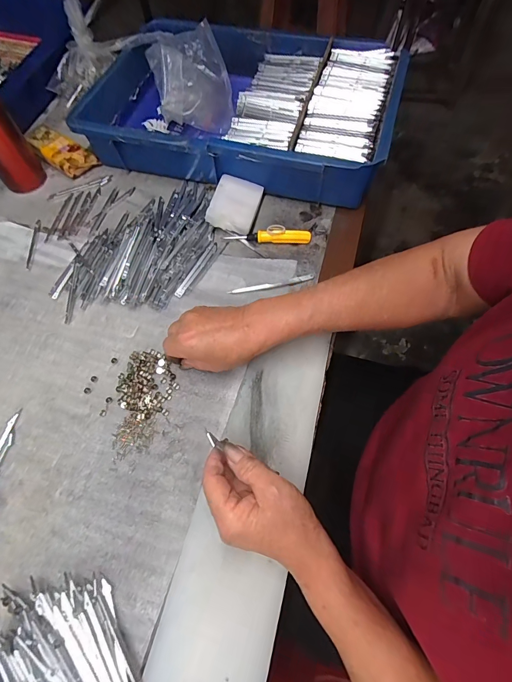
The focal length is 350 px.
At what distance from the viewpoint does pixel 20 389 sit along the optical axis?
0.382 m

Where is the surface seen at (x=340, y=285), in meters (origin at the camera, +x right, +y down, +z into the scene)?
(0.080, -0.053, 0.331)

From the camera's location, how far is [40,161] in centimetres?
52.0

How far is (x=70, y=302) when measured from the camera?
42.7 cm

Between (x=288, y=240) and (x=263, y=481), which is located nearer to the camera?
(x=263, y=481)

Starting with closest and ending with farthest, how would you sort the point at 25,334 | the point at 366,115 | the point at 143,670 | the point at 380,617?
the point at 380,617, the point at 143,670, the point at 25,334, the point at 366,115

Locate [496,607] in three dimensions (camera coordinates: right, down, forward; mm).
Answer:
(124, 138, 182)

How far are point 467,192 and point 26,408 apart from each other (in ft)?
4.926

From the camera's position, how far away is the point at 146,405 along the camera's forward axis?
369 millimetres

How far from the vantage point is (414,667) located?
234 millimetres

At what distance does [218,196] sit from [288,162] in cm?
9.9

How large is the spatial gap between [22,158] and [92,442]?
0.412m

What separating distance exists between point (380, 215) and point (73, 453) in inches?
49.75

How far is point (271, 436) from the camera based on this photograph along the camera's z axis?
0.349 metres

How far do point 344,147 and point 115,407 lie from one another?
0.412m

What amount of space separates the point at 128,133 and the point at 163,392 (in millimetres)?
342

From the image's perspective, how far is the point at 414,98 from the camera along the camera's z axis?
144.3 centimetres

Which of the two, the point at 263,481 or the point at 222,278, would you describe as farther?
the point at 222,278

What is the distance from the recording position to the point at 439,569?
21.9 cm

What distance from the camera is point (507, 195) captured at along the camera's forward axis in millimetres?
1297

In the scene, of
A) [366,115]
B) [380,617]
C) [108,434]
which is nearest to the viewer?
[380,617]

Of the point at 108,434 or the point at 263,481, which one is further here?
the point at 108,434

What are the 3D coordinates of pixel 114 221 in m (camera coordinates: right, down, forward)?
(-0.197, -0.168, 0.491)
